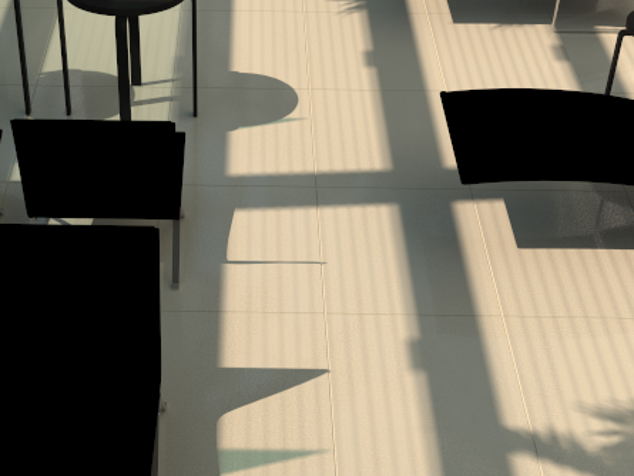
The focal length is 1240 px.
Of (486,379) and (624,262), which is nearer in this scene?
(486,379)

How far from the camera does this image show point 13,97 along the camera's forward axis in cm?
745

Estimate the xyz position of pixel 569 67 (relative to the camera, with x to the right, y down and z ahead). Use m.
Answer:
(1.55, -1.03, 8.08)

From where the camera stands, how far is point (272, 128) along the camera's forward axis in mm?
7259

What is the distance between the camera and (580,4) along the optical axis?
891cm

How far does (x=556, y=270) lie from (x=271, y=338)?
4.94ft

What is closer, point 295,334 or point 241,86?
point 295,334

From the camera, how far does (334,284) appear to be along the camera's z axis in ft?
19.7

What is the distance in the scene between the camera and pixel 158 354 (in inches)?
192

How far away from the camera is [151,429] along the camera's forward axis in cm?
460

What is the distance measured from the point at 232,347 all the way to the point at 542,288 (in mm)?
1548

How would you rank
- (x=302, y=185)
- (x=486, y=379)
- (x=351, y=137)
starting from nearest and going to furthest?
(x=486, y=379)
(x=302, y=185)
(x=351, y=137)

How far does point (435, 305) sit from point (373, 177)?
1.19m

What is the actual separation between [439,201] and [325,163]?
0.70 meters

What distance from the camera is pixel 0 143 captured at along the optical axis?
22.9ft

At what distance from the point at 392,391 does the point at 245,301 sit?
0.90 metres

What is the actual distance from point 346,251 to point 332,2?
3.05 m

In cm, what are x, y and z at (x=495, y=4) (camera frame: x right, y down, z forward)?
(119, -154, 885)

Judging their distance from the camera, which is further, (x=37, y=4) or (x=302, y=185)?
(x=37, y=4)

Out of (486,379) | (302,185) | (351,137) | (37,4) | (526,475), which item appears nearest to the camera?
(526,475)

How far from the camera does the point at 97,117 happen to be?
7.29 m

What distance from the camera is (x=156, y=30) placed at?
8306mm

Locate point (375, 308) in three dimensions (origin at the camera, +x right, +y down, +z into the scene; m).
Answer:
(0.27, 0.33, 5.84)
